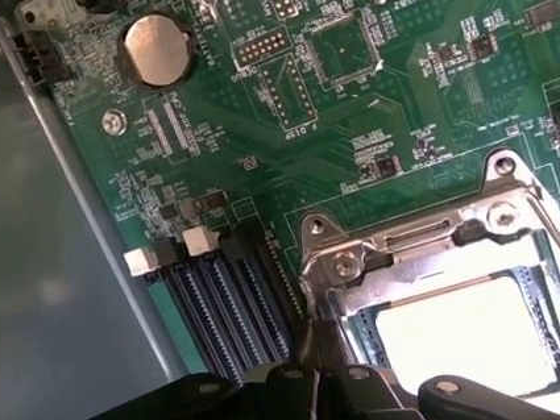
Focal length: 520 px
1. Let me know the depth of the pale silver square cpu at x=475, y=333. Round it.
Looks like 15 cm.
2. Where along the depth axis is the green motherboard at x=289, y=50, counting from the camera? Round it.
Its depth is about 14 cm.
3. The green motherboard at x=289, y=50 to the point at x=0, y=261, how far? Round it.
Around 9 cm.
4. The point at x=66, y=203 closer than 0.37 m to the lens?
yes
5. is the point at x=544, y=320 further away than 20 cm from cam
no
